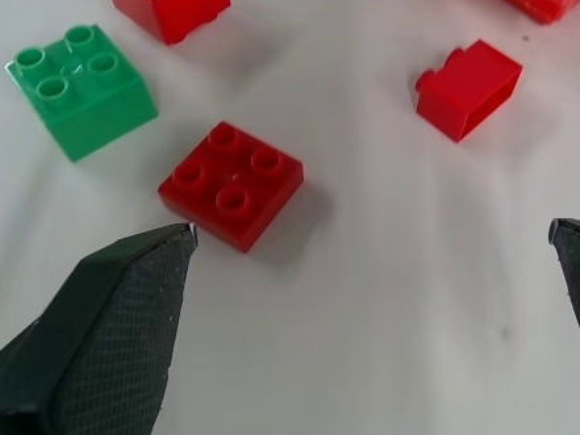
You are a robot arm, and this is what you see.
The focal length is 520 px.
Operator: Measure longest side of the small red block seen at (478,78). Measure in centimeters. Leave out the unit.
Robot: 3.7
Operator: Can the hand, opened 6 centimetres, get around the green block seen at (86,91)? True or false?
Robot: true
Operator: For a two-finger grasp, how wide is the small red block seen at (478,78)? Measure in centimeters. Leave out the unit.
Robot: 2.5
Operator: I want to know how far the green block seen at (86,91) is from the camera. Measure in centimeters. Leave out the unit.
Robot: 17.2
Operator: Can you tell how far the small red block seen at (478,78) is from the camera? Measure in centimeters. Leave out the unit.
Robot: 18.9
